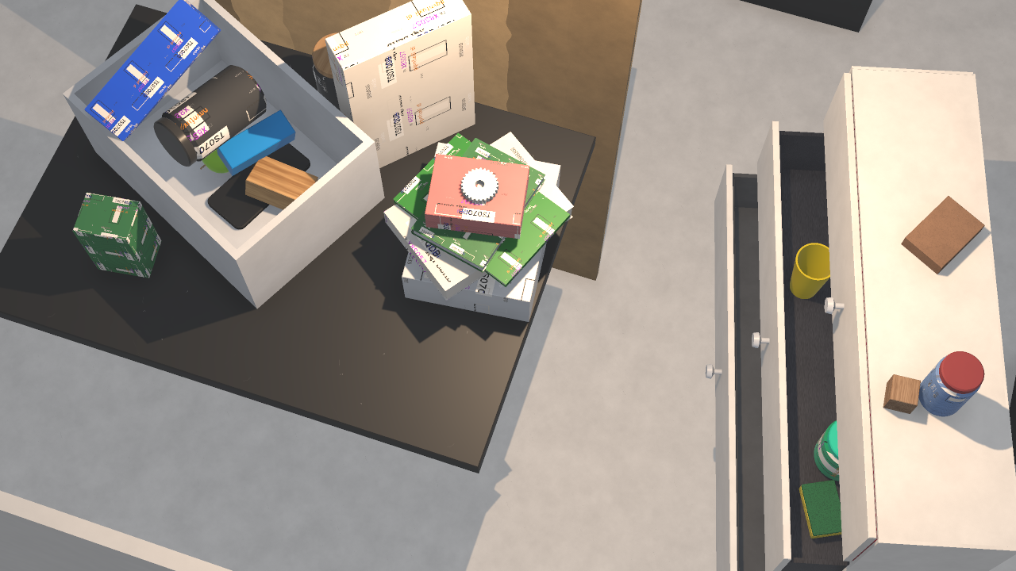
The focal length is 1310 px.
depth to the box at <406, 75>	6.1 ft
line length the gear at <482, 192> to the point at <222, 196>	1.5 ft
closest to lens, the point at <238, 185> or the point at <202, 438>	the point at <238, 185>
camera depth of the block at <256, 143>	6.4 ft
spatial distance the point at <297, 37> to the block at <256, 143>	1.8 ft
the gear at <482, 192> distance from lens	5.9 ft
